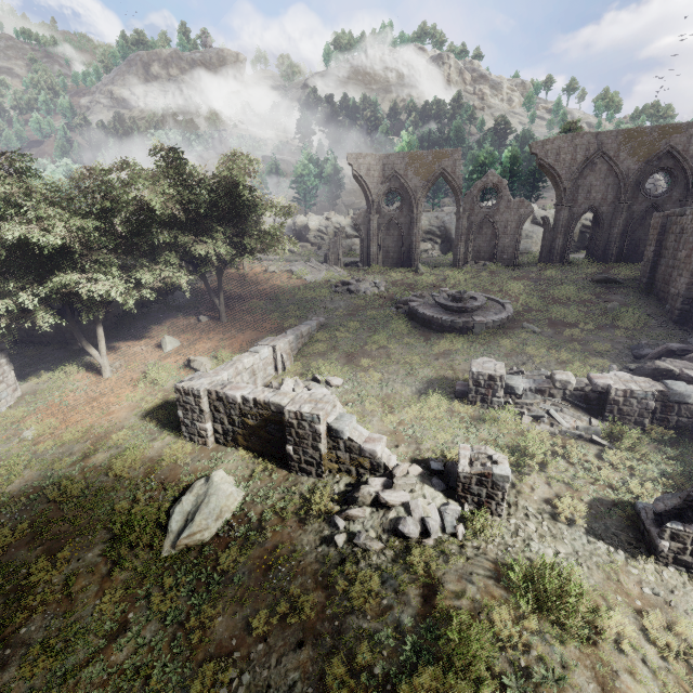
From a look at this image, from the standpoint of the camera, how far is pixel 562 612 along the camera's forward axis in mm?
6797

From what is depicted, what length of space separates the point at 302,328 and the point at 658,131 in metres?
29.2

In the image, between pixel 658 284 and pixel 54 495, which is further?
pixel 658 284

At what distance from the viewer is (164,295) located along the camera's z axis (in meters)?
27.3

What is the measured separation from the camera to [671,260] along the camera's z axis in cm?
2006

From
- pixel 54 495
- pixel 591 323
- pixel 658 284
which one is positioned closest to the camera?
pixel 54 495

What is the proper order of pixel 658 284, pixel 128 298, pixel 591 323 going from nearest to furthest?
pixel 128 298, pixel 591 323, pixel 658 284

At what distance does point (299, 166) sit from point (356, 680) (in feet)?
204

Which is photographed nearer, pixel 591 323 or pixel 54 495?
pixel 54 495

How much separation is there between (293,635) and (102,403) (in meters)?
13.5

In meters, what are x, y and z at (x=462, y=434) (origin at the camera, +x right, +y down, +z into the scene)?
(4.24, 3.22, 12.62)

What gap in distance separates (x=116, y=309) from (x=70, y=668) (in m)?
20.1

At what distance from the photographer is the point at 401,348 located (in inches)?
730

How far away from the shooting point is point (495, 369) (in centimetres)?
1359

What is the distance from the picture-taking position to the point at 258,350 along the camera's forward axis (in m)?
15.9

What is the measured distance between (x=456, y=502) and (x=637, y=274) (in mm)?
25073

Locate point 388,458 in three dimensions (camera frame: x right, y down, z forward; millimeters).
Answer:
(1313, 3530, 10914)

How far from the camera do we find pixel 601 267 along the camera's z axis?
2673cm

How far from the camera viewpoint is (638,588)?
7.93 meters

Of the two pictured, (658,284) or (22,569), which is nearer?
(22,569)

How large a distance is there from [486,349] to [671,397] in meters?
7.33

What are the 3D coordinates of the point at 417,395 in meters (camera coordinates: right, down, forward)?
(3.07, 2.13, 14.98)

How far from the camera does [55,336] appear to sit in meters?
20.5
